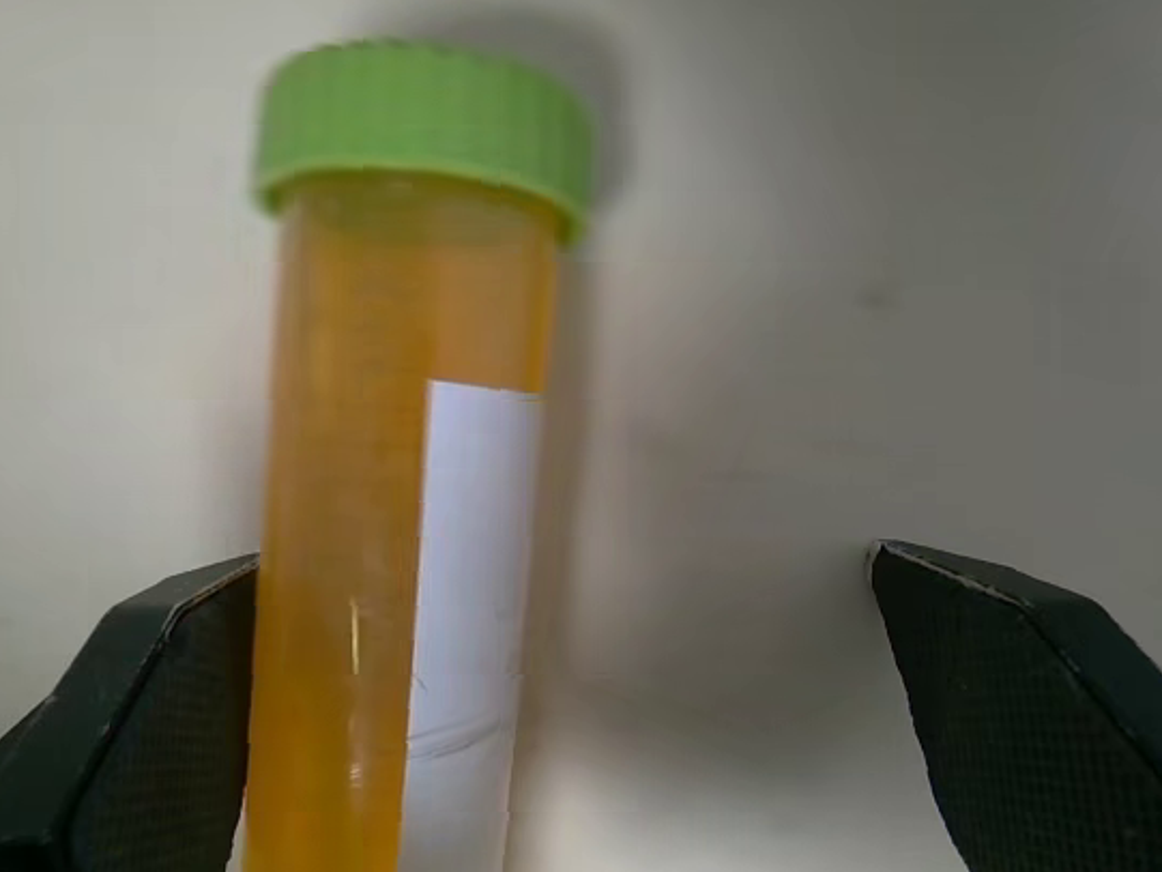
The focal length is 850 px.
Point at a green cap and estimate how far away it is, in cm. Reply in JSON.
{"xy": [402, 106], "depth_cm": 7.5}
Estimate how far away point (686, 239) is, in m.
0.103
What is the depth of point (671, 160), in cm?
10.3
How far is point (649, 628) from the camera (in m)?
0.106
